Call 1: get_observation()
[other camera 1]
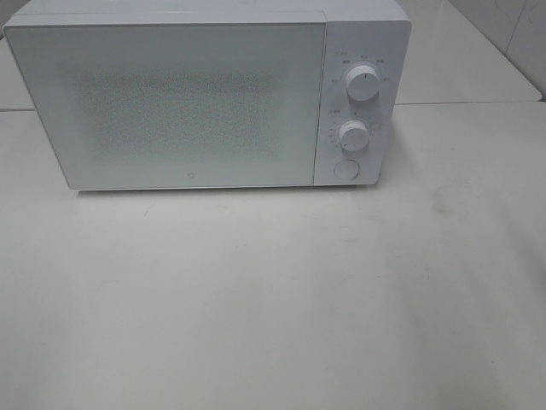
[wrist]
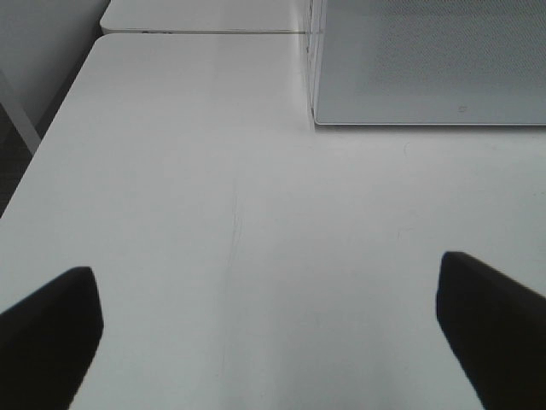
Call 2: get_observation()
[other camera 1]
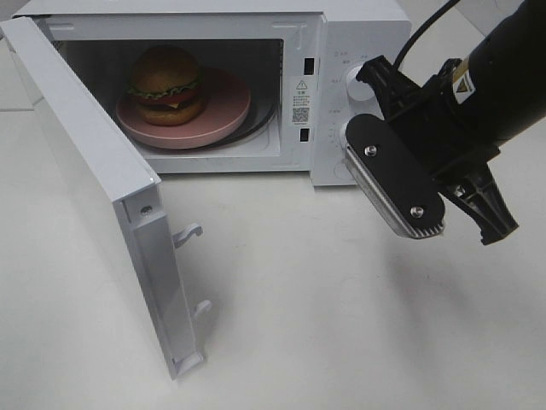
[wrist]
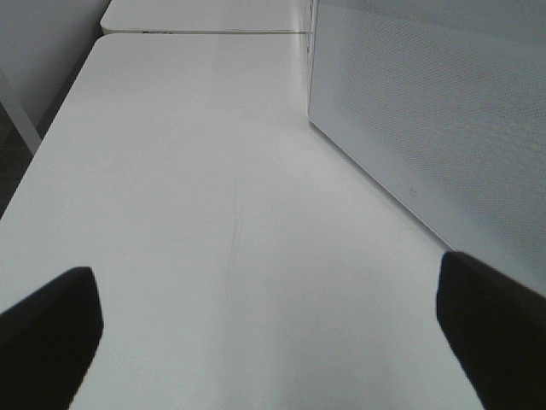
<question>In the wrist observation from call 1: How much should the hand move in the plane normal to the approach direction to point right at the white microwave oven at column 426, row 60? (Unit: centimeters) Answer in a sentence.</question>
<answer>I'd say 17.3 centimetres right and 3.7 centimetres up.</answer>
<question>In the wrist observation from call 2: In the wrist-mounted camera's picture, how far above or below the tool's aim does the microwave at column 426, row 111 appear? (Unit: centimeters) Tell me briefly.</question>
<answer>Estimate: 0.3 centimetres up.</answer>
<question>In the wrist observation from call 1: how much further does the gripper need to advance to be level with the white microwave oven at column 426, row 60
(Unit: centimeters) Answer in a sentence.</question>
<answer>That'd be 37.2 centimetres.</answer>
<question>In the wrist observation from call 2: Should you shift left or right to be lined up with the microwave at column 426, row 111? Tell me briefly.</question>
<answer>Right.</answer>
